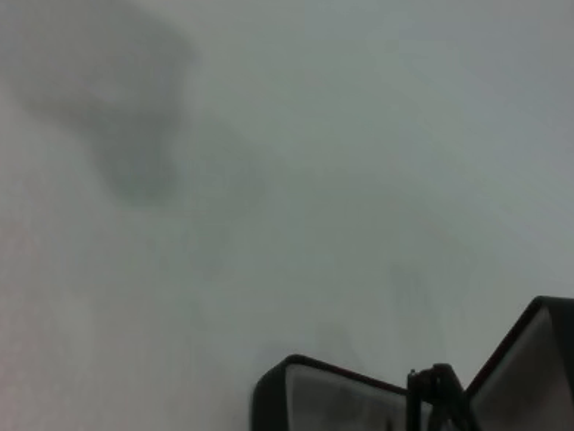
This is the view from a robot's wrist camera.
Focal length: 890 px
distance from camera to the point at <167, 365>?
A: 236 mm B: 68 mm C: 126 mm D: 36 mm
A
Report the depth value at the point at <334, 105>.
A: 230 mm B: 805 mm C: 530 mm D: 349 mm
D
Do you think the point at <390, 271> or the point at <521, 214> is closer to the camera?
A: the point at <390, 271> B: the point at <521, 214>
A
